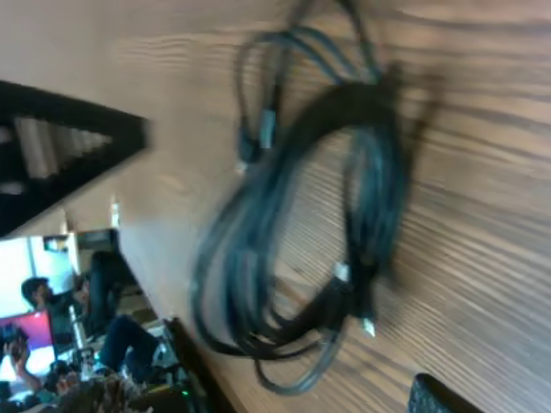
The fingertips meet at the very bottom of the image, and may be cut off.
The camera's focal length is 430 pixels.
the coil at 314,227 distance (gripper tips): 188 millimeters
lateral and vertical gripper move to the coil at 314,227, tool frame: right 26 millimeters, then down 38 millimeters
